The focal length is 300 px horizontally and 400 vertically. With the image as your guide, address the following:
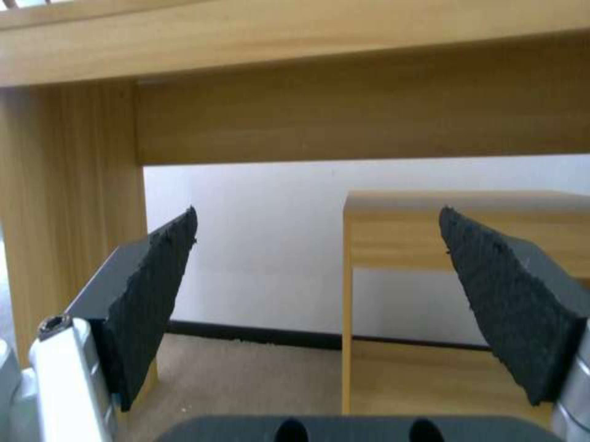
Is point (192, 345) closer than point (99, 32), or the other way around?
point (99, 32)

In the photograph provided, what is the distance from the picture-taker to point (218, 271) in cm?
121.1

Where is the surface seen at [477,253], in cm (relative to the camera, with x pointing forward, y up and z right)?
(10.1, -0.9, 6.2)

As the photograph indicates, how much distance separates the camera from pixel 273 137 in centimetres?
81.0

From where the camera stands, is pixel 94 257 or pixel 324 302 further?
pixel 324 302

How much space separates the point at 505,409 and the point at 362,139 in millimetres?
593

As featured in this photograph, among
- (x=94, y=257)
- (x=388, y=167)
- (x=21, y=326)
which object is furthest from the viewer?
(x=388, y=167)

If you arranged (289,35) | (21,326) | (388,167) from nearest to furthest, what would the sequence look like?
(289,35)
(21,326)
(388,167)

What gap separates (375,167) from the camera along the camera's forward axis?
40.90 inches

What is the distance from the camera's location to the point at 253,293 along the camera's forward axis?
118.9 cm

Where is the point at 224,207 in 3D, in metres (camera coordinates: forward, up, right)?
(1.180, 0.033, -0.283)

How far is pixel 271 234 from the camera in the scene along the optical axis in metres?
1.150

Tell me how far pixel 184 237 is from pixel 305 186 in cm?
99.4

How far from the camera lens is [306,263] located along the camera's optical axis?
1131mm

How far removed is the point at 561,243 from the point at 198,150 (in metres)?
0.836

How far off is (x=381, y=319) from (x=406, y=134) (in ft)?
1.842

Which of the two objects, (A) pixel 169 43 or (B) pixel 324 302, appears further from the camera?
(B) pixel 324 302

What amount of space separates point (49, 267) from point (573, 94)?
3.859ft

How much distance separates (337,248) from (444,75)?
558 mm

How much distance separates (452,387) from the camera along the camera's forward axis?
2.539ft

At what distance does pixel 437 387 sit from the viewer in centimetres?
77.6

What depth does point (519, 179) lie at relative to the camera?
946mm

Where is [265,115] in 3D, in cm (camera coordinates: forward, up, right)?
(80.9, 20.9, -8.1)
